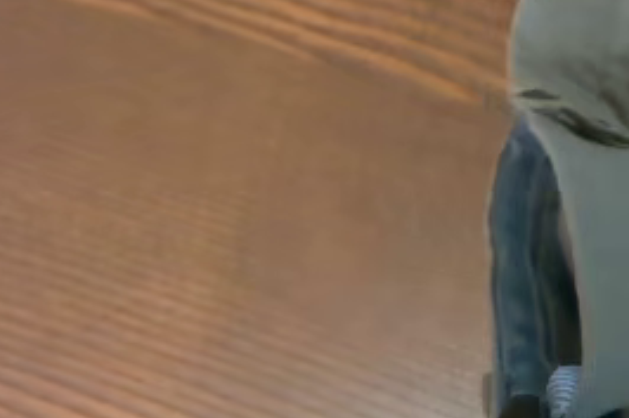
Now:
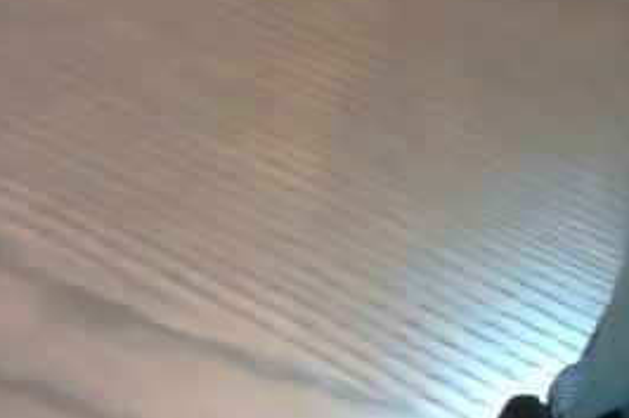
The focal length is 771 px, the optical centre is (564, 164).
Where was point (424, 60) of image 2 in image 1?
[300, 203]
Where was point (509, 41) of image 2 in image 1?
[368, 183]
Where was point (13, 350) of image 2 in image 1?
out of view
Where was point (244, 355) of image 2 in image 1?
out of view
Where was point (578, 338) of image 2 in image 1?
out of view
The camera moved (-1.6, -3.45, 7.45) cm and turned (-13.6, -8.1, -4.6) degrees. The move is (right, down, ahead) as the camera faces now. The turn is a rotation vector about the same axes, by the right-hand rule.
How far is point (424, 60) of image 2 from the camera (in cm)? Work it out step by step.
In image 1: (300, 203)
Lens distortion: small
Without the rotation = (300, 203) rotated by (13.6, 8.1, 4.6) degrees = (419, 3)
Parallax in y = 3 − 60 = -57 px
Pixels from centre = 3 − 164 = -161 px
Depth = (focal length × move down − pixels from centre × move ahead) / parallax = (771 × (-3.45) − (-161) × 7.45) / (-57) = (-2659.95 − (-1199.45)) / (-57) = -1460.5 / (-57) = 25.6 cm
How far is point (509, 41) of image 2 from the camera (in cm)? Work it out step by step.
In image 1: (368, 183)
Lens distortion: small
Without the rotation = (368, 183) rotated by (13.6, 8.1, 4.6) degrees = (484, -12)
Parallax in y = -12 − 41 = -53 px
Pixels from centre = -12 − 164 = -176 px
Depth = (focal length × move down − pixels from centre × move ahead) / parallax = (771 × (-3.45) − (-176) × 7.45) / (-53) = (-2659.95 − (-1311.2)) / (-53) = -1348.75 / (-53) = 25.4 cm
